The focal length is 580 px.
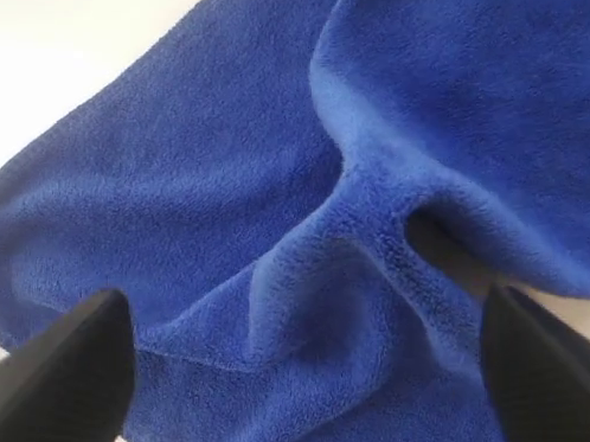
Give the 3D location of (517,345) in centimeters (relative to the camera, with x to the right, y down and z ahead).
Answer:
(3.9, 2.1, 10.4)

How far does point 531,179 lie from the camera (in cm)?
19.0

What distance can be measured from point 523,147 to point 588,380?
0.123 meters

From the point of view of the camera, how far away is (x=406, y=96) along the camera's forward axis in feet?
0.646

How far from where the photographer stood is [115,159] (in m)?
0.239

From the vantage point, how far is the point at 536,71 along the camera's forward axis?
0.630ft

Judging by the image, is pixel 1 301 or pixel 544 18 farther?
pixel 1 301

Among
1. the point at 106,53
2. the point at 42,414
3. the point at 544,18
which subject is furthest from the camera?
the point at 106,53

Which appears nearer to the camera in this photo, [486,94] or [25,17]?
[486,94]

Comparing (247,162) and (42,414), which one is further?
(247,162)

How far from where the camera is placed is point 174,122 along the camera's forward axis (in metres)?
0.233

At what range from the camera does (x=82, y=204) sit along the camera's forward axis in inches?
9.39

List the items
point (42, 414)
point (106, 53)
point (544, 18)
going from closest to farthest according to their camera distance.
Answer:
point (42, 414), point (544, 18), point (106, 53)

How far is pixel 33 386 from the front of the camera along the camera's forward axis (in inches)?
3.30

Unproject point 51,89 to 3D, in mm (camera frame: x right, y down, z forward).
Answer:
(-108, -58, 258)

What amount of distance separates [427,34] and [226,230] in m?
0.102

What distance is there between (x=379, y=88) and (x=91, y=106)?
0.404ft

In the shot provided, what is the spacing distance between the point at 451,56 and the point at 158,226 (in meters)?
0.128

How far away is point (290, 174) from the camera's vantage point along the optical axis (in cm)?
21.6

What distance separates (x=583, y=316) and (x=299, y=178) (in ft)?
0.348

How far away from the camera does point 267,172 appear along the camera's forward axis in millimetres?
218

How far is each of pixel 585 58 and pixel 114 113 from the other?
178 mm

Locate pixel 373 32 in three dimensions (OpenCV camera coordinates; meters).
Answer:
(0.028, -0.066, 0.200)
